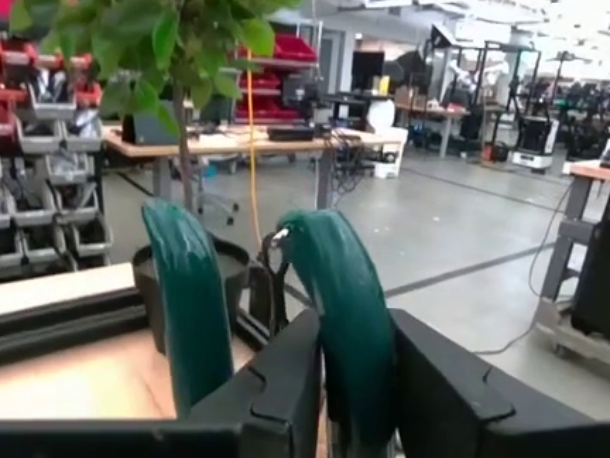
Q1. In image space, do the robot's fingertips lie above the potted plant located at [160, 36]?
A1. No.

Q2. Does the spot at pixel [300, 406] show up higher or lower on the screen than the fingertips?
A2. In the image, the spot at pixel [300, 406] appears lower than the fingertips.

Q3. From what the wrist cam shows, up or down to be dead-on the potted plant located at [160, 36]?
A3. That's a move up.

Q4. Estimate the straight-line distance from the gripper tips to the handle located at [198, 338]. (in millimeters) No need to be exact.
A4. My estimate: 35 mm.

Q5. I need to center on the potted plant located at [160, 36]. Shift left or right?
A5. left

